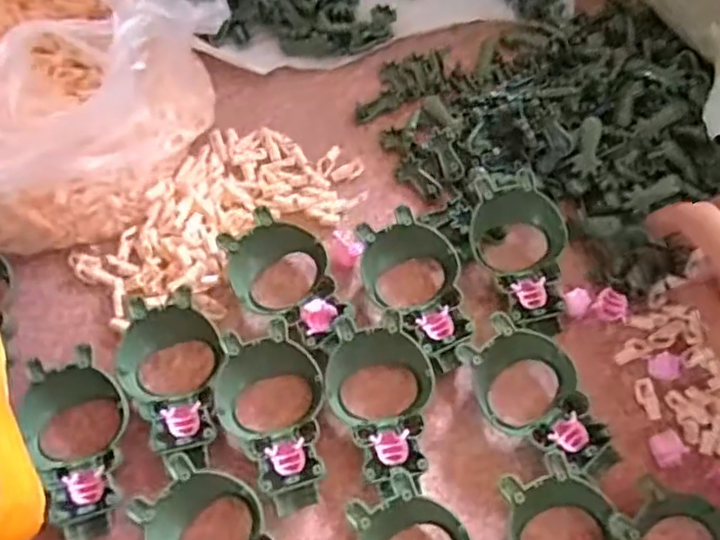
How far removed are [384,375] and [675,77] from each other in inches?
11.56

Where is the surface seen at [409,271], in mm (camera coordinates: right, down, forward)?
(33, 1, 397)

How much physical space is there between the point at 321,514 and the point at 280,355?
9.2 centimetres

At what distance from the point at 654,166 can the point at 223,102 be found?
0.305 metres

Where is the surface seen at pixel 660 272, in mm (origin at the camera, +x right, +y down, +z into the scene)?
(193, 2, 388)

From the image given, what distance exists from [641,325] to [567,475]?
0.113 m

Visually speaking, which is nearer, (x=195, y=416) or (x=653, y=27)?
(x=195, y=416)

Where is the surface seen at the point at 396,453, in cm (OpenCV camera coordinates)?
(2.1, 10.3, 34.0)

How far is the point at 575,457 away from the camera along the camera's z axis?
0.339 meters

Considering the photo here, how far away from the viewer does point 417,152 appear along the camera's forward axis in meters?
0.421

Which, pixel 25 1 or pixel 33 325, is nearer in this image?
pixel 33 325

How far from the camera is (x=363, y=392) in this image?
36.3 centimetres

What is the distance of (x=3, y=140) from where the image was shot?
374 millimetres

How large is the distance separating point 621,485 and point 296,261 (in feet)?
0.777

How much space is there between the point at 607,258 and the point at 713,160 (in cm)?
10.5

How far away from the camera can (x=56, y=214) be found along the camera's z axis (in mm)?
376

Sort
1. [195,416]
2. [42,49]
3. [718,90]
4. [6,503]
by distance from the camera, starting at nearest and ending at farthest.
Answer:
[6,503], [195,416], [718,90], [42,49]

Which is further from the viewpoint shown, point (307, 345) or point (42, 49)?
point (42, 49)

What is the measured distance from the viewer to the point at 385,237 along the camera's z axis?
38.0cm

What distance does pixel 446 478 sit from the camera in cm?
34.6

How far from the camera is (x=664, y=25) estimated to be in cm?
46.6

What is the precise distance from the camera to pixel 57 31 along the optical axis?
0.380 m

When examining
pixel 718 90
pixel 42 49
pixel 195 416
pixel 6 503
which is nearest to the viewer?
pixel 6 503
